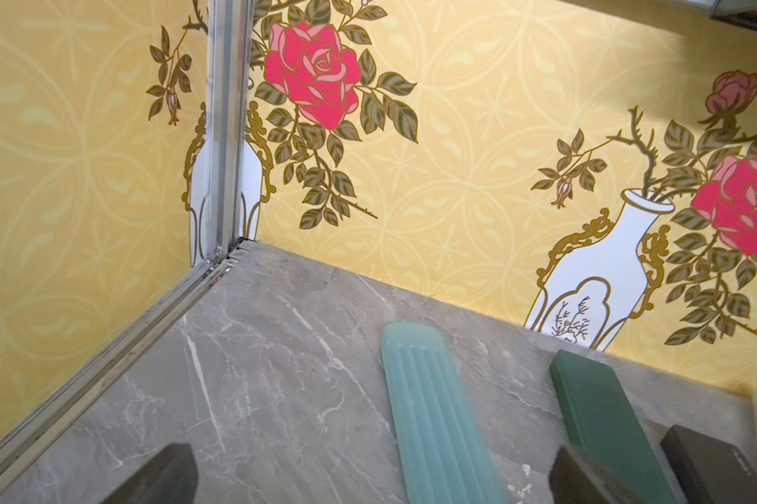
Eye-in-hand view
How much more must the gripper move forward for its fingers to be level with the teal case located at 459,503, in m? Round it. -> 0.12 metres
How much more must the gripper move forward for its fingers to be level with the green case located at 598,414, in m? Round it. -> 0.21 metres
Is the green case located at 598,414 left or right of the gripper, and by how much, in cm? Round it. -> 24 centimetres to the right
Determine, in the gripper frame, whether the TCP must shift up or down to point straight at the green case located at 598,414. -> down
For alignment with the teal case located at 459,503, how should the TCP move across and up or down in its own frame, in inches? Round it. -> 3 inches to the right; 8 inches down
